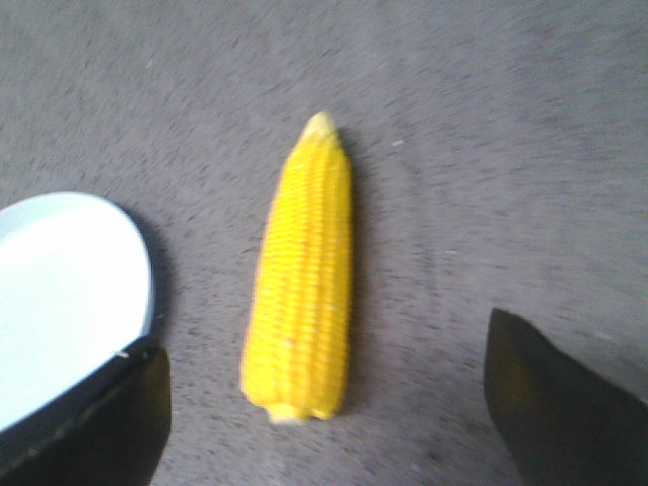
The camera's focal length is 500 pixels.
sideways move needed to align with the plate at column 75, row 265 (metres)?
left by 0.172
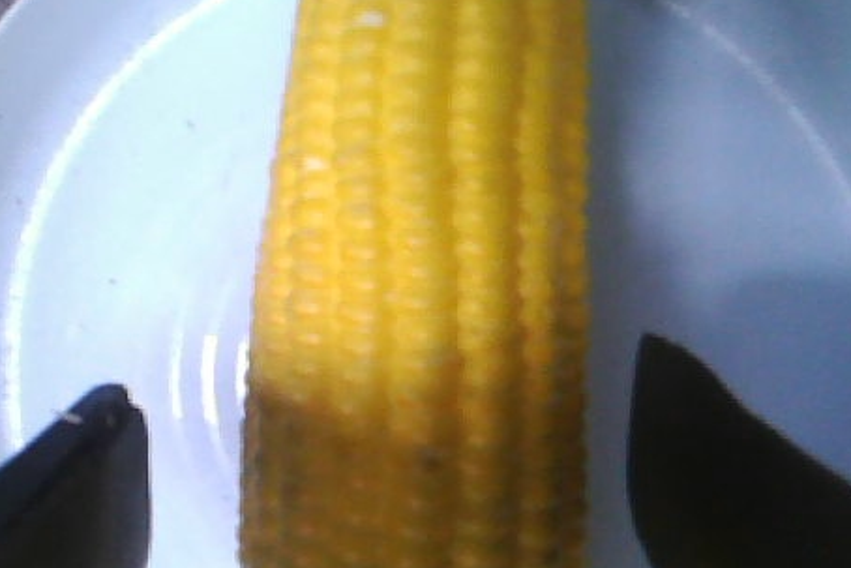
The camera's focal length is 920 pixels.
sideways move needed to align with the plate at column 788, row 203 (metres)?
right by 0.059
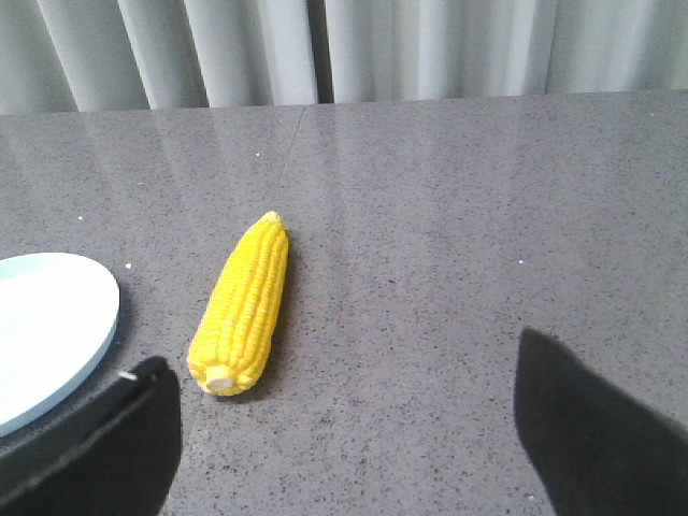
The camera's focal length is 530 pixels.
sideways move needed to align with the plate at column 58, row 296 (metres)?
left by 0.235
